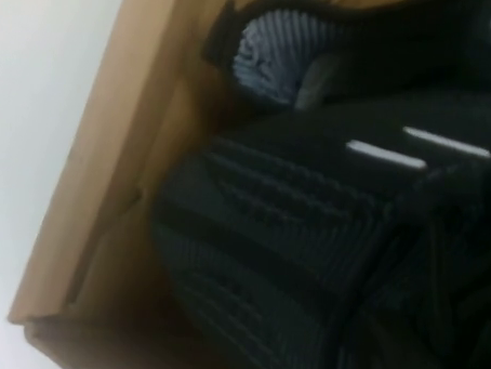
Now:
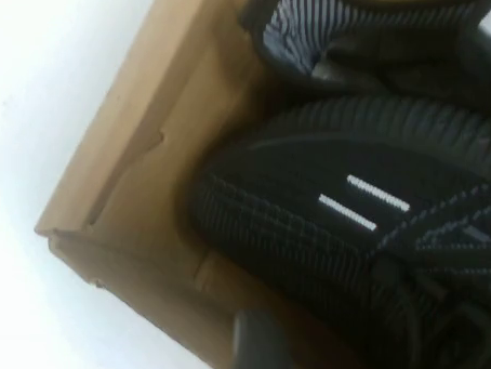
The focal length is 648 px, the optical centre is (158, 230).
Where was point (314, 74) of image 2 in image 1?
[298, 99]
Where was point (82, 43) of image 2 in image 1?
[53, 90]
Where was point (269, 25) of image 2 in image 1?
[238, 55]
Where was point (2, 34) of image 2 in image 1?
out of view
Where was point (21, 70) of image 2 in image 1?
out of view
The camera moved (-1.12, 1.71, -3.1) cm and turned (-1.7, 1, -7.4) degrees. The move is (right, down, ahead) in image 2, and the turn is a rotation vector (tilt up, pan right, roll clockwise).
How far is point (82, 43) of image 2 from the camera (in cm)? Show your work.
Same point in image 1: (53, 90)
Lens distortion: small
With the camera's turn undone = (53, 90) rotated by (1.7, -1, 7.4) degrees = (61, 56)
Parallax in x = 61 - 82 = -21 px
Pixels from centre = 61 - 158 = -97 px
Depth = (focal length × move right - pixels from centre × move ahead) / parallax = (648 × (-1.12) - (-97) × (-3.1)) / (-21) = (-725.76 - 300.7) / (-21) = -1026.46 / (-21) = 48.9 cm
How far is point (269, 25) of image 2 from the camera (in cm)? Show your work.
Same point in image 1: (238, 55)
Lens distortion: small
With the camera's turn undone = (238, 55) rotated by (1.7, -1, 7.4) degrees = (250, 46)
Parallax in y = 46 - 25 = 21 px
Pixels from centre = 46 - 230 = -184 px
Depth = (focal length × move down - pixels from centre × move ahead) / parallax = (648 × 1.71 - (-184) × (-3.1)) / 21 = (1108.08 - 570.4) / 21 = 537.68 / 21 = 25.6 cm
